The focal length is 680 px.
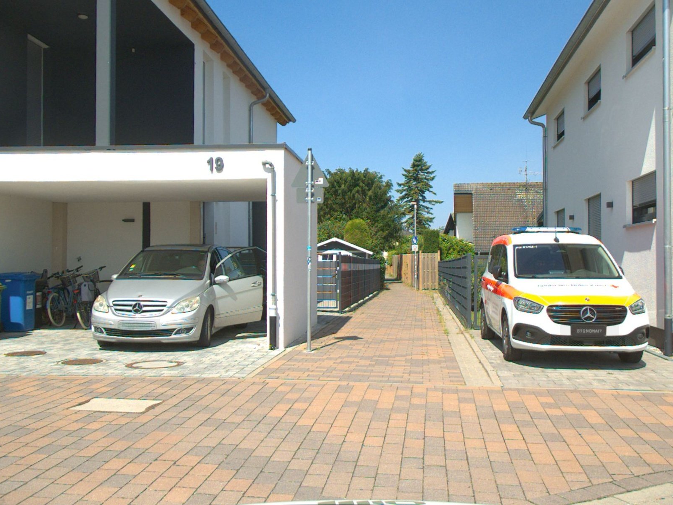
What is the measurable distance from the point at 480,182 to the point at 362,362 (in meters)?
54.6

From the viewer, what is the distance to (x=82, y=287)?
12837 mm

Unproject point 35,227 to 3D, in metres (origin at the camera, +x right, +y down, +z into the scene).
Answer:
(-6.42, -0.50, 14.50)

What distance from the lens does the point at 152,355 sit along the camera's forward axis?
9.83 m

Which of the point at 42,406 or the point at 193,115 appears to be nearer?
the point at 42,406

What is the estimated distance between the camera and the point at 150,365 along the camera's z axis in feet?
29.2

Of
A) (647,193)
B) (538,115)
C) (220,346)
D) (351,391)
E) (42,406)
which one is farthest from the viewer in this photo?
(538,115)

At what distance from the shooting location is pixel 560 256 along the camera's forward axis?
12.1m

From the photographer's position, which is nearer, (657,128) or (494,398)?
(494,398)

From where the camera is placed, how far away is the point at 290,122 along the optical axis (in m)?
25.3

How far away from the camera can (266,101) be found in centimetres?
2185

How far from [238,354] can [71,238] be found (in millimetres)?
7399

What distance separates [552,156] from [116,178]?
45.5 feet

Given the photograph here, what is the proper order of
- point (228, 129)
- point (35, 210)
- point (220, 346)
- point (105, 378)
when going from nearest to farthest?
point (105, 378), point (220, 346), point (35, 210), point (228, 129)

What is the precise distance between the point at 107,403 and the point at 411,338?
6.79 metres

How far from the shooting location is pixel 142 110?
50.0ft

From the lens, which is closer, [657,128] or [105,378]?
[105,378]

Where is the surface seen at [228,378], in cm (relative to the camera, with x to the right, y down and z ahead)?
(-125, 139, 786)

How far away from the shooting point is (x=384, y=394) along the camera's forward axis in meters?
7.00

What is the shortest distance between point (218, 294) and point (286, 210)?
176 centimetres

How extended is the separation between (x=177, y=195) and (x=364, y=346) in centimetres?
516

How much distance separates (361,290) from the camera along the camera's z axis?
2365cm

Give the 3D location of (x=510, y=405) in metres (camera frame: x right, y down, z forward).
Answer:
(1.68, 1.40, 6.56)
